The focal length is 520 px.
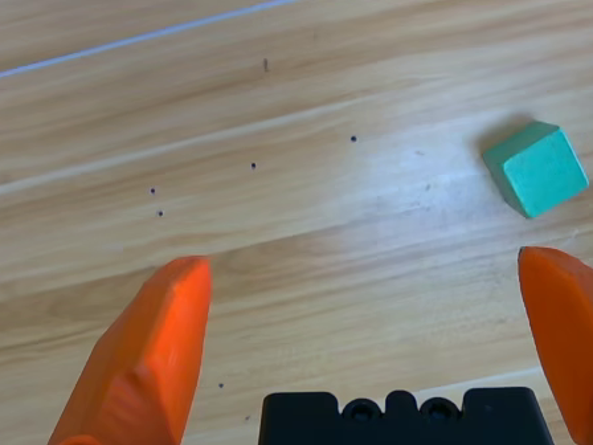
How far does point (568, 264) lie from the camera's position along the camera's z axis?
4.82 inches

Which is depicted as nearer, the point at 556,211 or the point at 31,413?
the point at 556,211

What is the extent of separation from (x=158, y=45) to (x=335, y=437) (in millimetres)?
305

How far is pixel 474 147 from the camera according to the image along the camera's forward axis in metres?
0.332

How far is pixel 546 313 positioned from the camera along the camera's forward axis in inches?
4.95

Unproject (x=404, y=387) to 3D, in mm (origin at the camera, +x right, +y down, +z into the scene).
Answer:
(81, 124, 383)

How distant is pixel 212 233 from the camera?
36.1 cm

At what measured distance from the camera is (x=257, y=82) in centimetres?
33.2

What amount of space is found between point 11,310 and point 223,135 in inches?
8.03

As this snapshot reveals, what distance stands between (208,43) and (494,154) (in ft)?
0.620

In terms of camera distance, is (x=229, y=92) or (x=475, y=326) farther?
(x=475, y=326)

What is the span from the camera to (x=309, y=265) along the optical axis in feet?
1.188

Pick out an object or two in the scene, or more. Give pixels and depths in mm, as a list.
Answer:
- teal-green cube (534,168): 292 mm

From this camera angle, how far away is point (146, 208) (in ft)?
1.178

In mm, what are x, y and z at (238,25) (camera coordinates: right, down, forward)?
(-34, -119, 323)

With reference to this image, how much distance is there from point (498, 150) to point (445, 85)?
2.07 inches

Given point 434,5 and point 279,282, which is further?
point 279,282

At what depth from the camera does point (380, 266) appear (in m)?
0.358
